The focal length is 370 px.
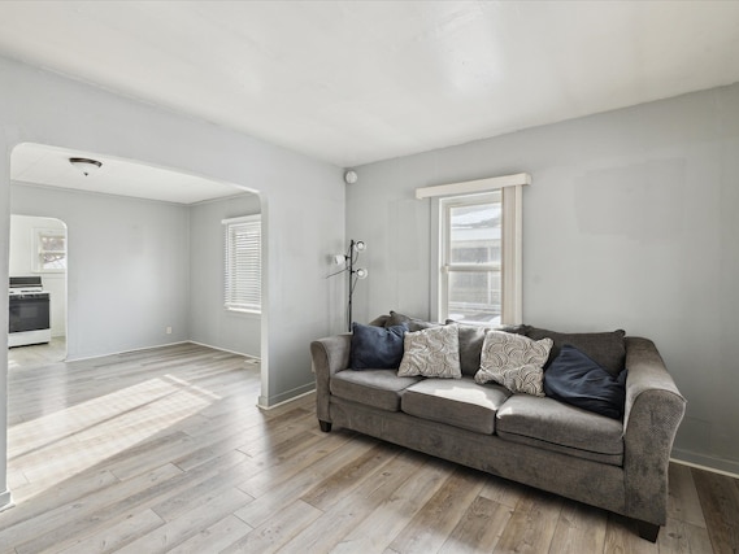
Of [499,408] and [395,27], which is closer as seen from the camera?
[395,27]

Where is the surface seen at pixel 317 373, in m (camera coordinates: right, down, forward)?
(-0.45, 0.83, 3.16)

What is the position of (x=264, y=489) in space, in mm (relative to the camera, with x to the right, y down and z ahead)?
(-665, 1340, 2302)

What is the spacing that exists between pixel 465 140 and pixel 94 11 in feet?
9.69

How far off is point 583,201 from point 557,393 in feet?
5.24

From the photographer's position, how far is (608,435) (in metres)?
2.05

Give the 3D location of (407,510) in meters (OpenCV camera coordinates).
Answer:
(0.22, 1.36, 2.15)

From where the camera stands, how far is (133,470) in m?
2.50

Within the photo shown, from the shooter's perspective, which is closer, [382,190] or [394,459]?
[394,459]

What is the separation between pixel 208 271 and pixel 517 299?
16.9 ft

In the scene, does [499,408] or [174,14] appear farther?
[499,408]

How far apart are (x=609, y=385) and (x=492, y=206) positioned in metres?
1.86

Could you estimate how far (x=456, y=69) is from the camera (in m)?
2.34

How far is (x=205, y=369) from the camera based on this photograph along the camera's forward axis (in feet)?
16.4

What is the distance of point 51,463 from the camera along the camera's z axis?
2549 millimetres

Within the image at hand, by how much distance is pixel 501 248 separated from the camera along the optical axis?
135 inches

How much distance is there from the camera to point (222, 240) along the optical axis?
6090mm

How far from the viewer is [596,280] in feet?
9.96

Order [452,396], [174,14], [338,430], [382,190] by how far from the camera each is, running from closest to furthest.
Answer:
[174,14] → [452,396] → [338,430] → [382,190]

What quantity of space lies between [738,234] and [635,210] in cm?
59

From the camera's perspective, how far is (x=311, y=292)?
4130 mm

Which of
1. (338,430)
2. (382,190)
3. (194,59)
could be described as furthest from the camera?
(382,190)

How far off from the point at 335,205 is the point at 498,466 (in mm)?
3156
